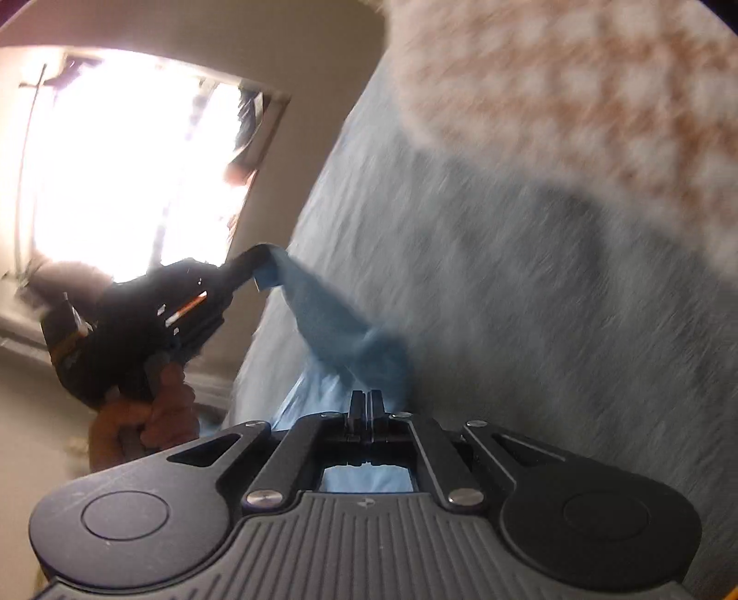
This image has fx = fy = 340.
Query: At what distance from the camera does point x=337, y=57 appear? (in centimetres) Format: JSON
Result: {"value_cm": 106.8}
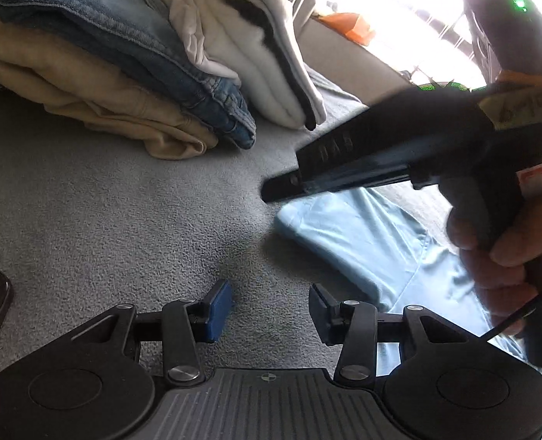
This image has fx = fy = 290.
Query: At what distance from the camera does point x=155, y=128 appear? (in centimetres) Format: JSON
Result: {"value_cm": 20.7}
